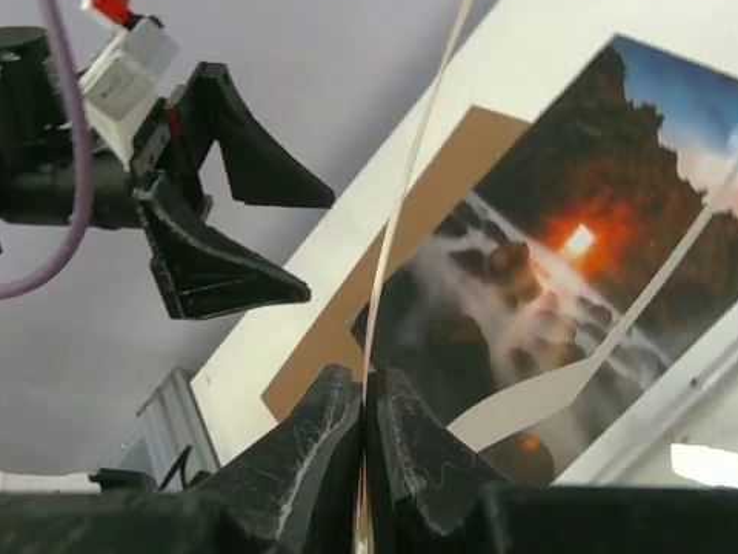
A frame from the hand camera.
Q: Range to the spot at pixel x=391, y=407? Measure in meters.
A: 0.107 m
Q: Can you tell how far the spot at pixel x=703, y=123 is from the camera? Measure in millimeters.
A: 539 mm
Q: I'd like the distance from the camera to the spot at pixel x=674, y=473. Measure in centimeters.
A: 43.1 cm
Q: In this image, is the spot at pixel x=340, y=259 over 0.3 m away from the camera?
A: yes
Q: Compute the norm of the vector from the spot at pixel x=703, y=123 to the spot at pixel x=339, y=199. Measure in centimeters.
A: 46.9 cm
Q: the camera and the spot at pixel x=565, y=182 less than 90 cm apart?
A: yes
